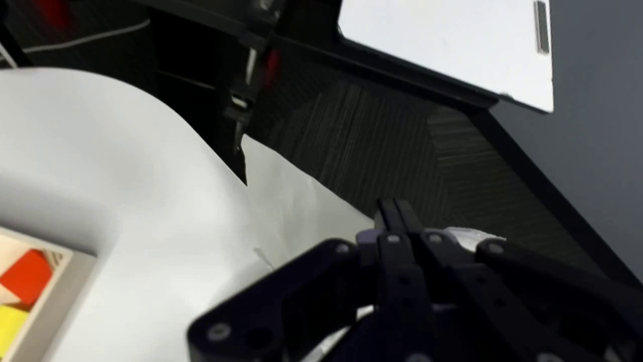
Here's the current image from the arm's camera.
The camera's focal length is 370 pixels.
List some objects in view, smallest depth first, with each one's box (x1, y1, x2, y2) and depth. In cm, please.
- yellow block: [0, 305, 29, 358], 25.7 cm
- red block: [0, 249, 52, 308], 26.8 cm

